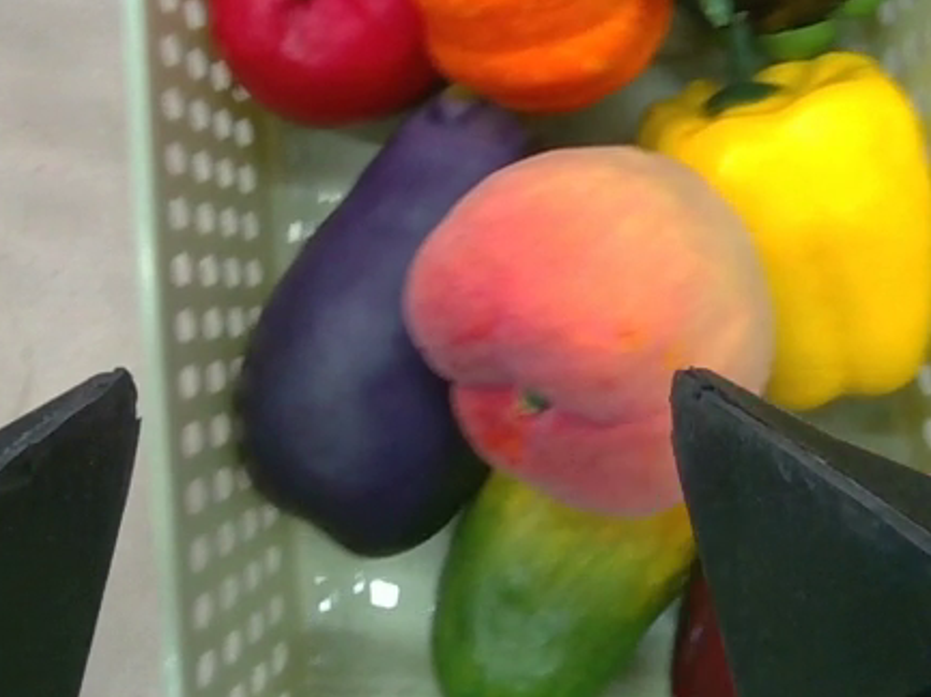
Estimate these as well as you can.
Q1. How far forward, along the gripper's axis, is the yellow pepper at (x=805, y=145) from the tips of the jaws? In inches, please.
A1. around 3.3 inches

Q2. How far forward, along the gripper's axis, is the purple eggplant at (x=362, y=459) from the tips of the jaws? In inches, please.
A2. around 1.6 inches

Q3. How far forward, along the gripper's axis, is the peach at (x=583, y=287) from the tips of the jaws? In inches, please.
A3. around 1.3 inches

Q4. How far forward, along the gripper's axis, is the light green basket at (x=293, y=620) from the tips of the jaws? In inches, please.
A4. around 1.3 inches

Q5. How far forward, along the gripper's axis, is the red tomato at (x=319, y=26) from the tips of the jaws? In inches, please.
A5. around 5.0 inches

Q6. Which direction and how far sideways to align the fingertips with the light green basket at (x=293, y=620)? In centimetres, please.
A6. left 3.7 centimetres

